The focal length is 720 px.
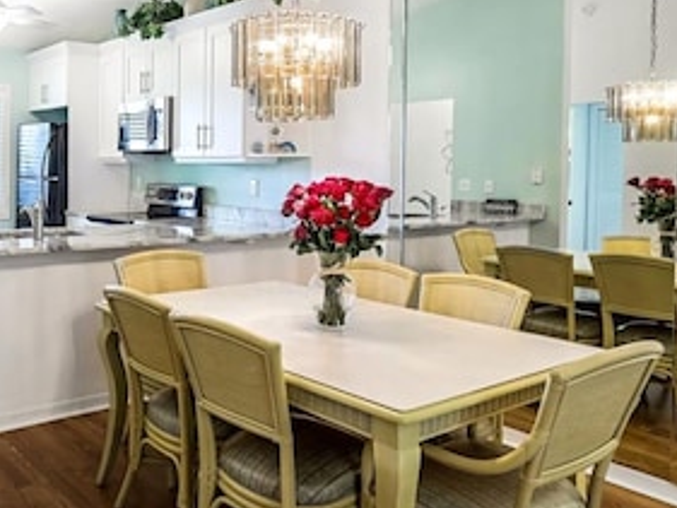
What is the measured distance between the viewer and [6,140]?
621 centimetres

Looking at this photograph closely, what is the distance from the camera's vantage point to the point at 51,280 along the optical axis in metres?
3.36

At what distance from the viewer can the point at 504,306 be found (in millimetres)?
2843

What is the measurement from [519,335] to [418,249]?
4.83 feet

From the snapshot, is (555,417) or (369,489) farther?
(369,489)

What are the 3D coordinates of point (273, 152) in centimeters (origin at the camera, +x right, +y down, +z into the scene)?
(-42, -64, 448)

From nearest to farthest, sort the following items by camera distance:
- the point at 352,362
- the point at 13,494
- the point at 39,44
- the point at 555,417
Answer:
the point at 555,417 → the point at 352,362 → the point at 13,494 → the point at 39,44

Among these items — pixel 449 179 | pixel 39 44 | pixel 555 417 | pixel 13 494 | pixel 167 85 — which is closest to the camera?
pixel 555 417

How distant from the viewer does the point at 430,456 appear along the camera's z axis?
2025 mm

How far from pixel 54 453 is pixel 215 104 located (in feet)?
7.87

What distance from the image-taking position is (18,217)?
633 centimetres

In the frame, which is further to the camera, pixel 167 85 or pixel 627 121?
pixel 167 85

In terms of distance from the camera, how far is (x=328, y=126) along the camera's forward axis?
4.41 meters

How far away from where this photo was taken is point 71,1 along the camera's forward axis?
510 centimetres

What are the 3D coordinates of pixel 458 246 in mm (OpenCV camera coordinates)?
(578, -52, 3881)

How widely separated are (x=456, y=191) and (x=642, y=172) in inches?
37.2

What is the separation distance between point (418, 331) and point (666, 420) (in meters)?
1.20

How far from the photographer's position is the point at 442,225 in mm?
3961

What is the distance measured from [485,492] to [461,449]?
1.33 ft

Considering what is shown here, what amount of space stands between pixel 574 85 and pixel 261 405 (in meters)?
2.17

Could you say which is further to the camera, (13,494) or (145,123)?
(145,123)

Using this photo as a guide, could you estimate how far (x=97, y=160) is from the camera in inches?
231

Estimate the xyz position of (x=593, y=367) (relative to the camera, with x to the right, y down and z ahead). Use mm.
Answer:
(549, 244, 1798)
